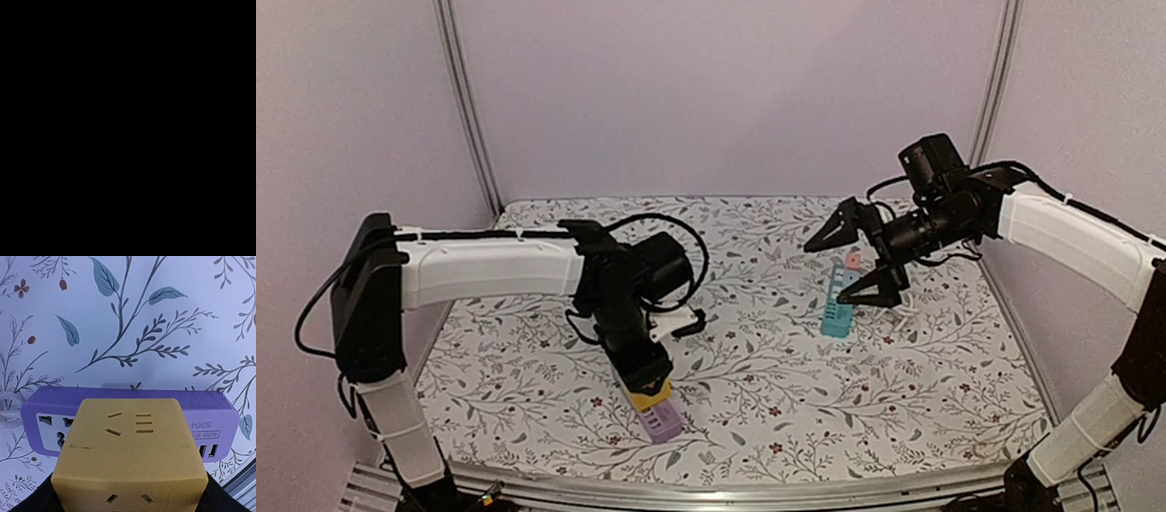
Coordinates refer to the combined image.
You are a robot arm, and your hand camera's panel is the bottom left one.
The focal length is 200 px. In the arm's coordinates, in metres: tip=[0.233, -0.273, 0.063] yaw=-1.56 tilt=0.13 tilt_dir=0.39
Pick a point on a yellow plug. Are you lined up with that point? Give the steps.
Yellow plug: at (131, 467)
Going straight down, the gripper lands at: (133, 412)
Error right in the image ≈ 0.001 m
Error up in the image ≈ 0.027 m (measured parallel to the ground, though from here the point appears below the landing spot)
Image right, in the arm's axes = (cos(yaw), sin(yaw)) = (cos(-1.56), sin(-1.56)) = (0.011, -1.000)
Image up, in the arm's axes = (-sin(yaw), cos(yaw)) = (1.000, 0.011)
Move = error right * image right + error up * image up = 0.001 * (0.011, -1.000) + 0.027 * (1.000, 0.011) = (0.027, -0.001) m
New position = tip + move = (0.233, -0.273) + (0.027, -0.001) = (0.260, -0.274) m
Length of the move = sqrt(0.027^2 + (-0.001)^2) = 0.027 m
Lined up (within 0.02 m)? 0.027 >= 0.02, so no
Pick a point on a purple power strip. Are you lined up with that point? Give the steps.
Purple power strip: at (217, 412)
Going straight down, the gripper lands at: (133, 412)
Error right in the image ≈ 0.056 m
Error up in the image ≈ 0.016 m
Image right, in the arm's axes = (cos(yaw), sin(yaw)) = (cos(-1.56), sin(-1.56)) = (0.011, -1.000)
Image up, in the arm's axes = (-sin(yaw), cos(yaw)) = (1.000, 0.011)
Move = error right * image right + error up * image up = 0.056 * (0.011, -1.000) + 0.016 * (1.000, 0.011) = (0.017, -0.056) m
New position = tip + move = (0.233, -0.273) + (0.017, -0.056) = (0.250, -0.329) m
Length of the move = sqrt(0.017^2 + (-0.056)^2) = 0.059 m
Lined up (within 0.02 m)? 0.059 >= 0.02, so no
